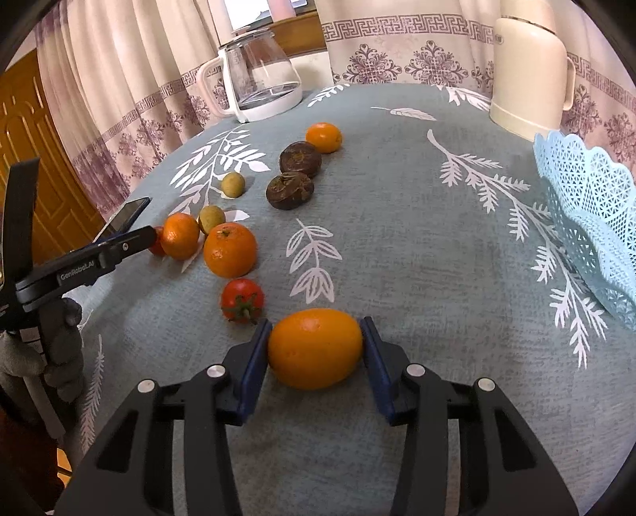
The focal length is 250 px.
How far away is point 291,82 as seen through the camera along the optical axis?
15.63 inches

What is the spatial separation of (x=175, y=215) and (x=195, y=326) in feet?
0.326

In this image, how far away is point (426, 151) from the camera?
214 millimetres

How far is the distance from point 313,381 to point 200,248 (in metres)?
0.158

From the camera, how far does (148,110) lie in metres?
0.597

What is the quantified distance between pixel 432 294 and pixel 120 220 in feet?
1.310

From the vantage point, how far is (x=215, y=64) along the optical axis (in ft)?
1.035

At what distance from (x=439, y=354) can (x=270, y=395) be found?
0.087 m

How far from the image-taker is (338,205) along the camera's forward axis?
7.58 inches

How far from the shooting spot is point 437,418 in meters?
0.051

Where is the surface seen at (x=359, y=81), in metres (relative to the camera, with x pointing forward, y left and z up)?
(0.450, -0.101, 0.420)

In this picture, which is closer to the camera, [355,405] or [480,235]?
[355,405]

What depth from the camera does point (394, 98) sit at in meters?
0.334

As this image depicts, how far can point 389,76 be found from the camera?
43.5cm

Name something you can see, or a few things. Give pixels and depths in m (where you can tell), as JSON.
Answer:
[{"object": "basket", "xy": [588, 206]}, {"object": "tomato", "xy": [242, 299], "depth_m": 0.131}, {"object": "counter", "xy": [417, 246], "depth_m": 0.148}]

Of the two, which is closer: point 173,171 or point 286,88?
point 173,171

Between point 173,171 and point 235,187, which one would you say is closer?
point 235,187

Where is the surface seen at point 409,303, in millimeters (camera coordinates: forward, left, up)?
(126, -52, -23)
